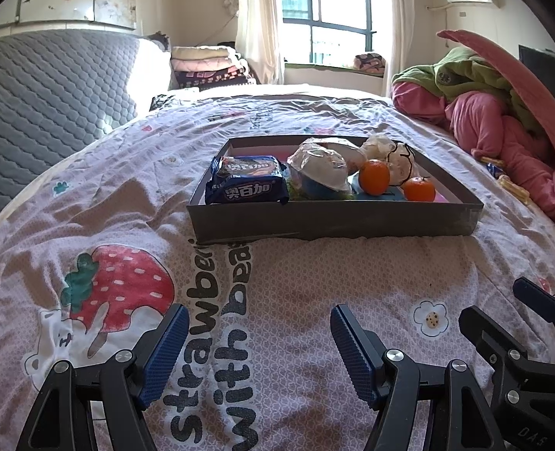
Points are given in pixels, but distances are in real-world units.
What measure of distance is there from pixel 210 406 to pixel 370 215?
17.7 cm

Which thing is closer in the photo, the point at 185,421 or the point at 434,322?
the point at 185,421

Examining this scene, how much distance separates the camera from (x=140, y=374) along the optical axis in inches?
2.25

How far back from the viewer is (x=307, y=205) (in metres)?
0.182

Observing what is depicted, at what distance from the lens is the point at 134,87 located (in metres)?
0.921

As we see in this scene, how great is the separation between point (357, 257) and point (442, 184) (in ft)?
0.661

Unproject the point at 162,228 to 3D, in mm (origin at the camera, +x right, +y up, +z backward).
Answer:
(-114, -1, -219)

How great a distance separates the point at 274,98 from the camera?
82.4cm

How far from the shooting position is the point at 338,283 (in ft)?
0.528

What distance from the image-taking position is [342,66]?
8.485ft

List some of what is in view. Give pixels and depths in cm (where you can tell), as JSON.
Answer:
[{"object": "dark shallow box", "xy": [335, 220], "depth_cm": 19.0}, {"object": "grey padded headboard", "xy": [35, 104]}, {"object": "quilt", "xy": [304, 281], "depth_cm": 16.1}, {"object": "blue biscuit pack", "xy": [247, 181], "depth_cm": 17.2}]

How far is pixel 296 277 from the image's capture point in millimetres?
163

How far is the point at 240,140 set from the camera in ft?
1.220

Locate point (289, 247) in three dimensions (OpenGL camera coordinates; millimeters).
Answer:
(10, -17, -186)

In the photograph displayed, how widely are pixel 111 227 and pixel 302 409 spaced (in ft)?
0.862

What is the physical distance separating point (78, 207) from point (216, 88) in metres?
1.511

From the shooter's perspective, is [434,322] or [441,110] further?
[441,110]

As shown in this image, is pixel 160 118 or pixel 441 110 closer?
pixel 160 118
